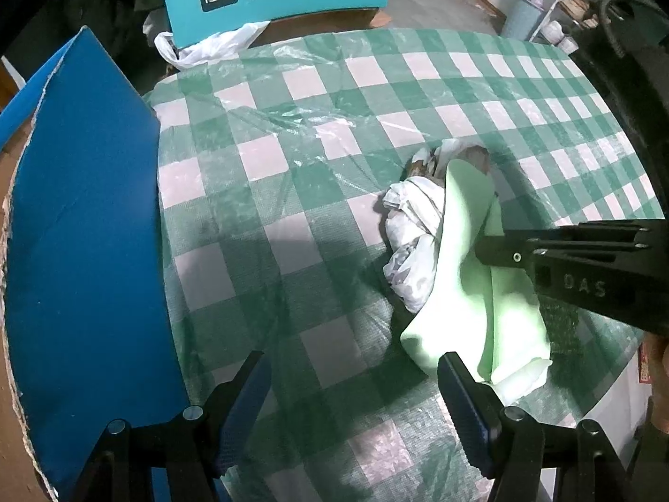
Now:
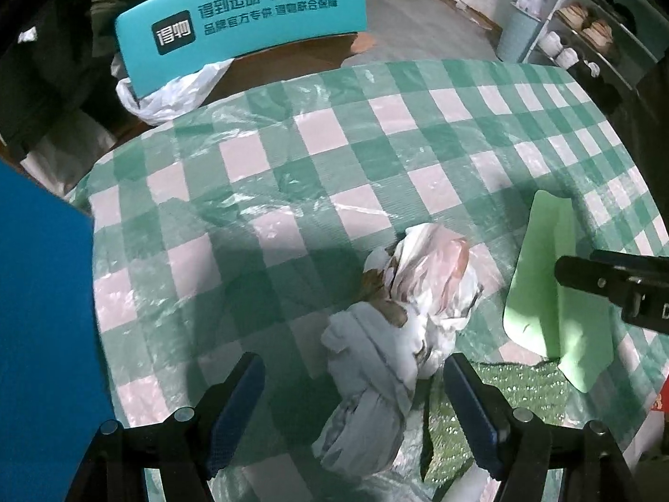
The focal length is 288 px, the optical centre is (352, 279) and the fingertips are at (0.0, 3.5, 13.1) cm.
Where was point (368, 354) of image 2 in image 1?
[424, 204]
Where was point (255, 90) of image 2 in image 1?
[312, 37]
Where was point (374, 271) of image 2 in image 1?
[420, 161]
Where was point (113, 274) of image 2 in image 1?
[181, 162]
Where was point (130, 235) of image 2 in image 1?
[199, 133]
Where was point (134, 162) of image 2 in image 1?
[199, 82]
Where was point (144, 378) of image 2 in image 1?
[206, 246]
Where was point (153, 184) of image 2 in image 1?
[221, 97]
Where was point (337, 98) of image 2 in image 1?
[377, 50]
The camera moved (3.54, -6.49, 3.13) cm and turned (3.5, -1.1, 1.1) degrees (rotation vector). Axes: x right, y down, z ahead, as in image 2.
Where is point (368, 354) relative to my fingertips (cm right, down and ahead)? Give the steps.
Match in image 1: (424, 204)
Lens distortion: small
Corrected for the turn = (424, 204) rotated by (-3.5, 1.1, -1.1) degrees = (428, 221)
Parallax in y = 221 - 354 = -133 px
Pixels from centre = 221 - 279 = -58 px
Depth = (focal length * move down - pixels from centre * move ahead) / parallax = (288 * (-6.49) - (-58) * 3.13) / (-133) = (-1869.12 - (-181.54)) / (-133) = -1687.58 / (-133) = 12.7 cm
Right of the camera = (x - centre x) * depth / focal length = (368 - 352) * 12.7 / 288 = 0.7 cm
Down from the camera = (y - centre y) * depth / focal length = (354 - 279) * 12.7 / 288 = 3.3 cm
From the fingertips = (right, down, depth) - fingertips = (0.7, 3.3, 12.7) - (0.0, 3.5, 13.1) = (0.7, -0.2, -0.4) cm
Between the fingers? yes
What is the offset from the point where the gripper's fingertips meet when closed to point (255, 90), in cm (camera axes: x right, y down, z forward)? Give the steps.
Match in image 1: (312, 37)
Lens distortion: too large to triangulate
Depth: about 17.4 cm
Right of the camera: about -7.3 cm
Down from the camera: about -14.2 cm
From the fingertips = (right, down, depth) - fingertips = (-7.3, -14.2, 17.4) - (0.0, 3.5, 13.1) = (-7.3, -17.7, 4.3) cm
Between the fingers? no
